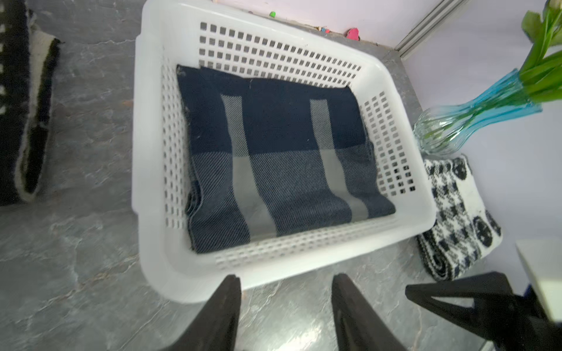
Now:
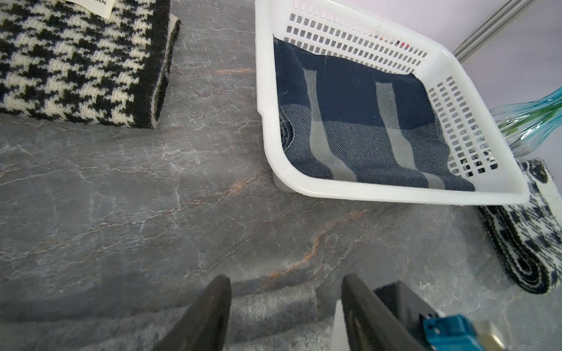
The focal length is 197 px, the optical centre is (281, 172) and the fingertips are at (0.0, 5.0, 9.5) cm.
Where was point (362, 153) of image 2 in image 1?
[292, 185]
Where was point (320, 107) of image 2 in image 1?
[247, 138]
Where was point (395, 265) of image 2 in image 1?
[324, 287]
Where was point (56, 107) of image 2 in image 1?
out of view
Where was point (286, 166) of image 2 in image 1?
[166, 278]
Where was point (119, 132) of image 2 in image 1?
out of view
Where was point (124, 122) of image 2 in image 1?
out of view
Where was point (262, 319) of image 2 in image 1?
out of view
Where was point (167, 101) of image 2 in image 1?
[51, 156]
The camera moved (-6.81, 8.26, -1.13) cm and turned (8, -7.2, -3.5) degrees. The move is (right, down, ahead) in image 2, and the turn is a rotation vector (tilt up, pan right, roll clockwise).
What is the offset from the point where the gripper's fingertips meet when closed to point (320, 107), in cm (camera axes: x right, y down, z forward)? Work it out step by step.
In image 1: (247, 138)
Lens distortion: small
Corrected for the turn = (247, 138) rotated by (-8, 7.2, 3.5) degrees = (274, 165)
Disparity in y = 165 - 107 = 58 px
Pixels from centre = 165 - 172 = -7 px
Depth = (focal length * move down - pixels from centre * move ahead) / disparity = (197 * 8.26 - (-7) * (-1.13)) / 58 = (1627.22 - 7.91) / 58 = 1619.31 / 58 = 27.9 cm
Right of the camera: about 5.5 cm
Down from the camera: about -8.7 cm
From the fingertips = (right, down, depth) - fingertips = (5.5, -8.7, 27.9) - (0.0, 5.0, 9.5) = (5.5, -13.7, 18.4) cm
Between the fingers? no
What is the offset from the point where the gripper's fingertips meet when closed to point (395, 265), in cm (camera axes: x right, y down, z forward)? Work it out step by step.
In image 1: (324, 287)
Lens distortion: small
Corrected for the turn = (324, 287) rotated by (-8, 7.2, 3.5) degrees = (348, 336)
Disparity in y = 336 - 265 = 71 px
Pixels from centre = 336 - 172 = 164 px
Depth = (focal length * move down - pixels from centre * move ahead) / disparity = (197 * 8.26 - 164 * (-1.13)) / 71 = (1627.22 - (-185.32)) / 71 = 1812.54 / 71 = 25.5 cm
Right of the camera: about 14.7 cm
Down from the camera: about 11.3 cm
From the fingertips = (right, down, depth) - fingertips = (14.7, 11.3, 25.5) - (0.0, 5.0, 9.5) = (14.7, 6.3, 16.0) cm
Between the fingers? no
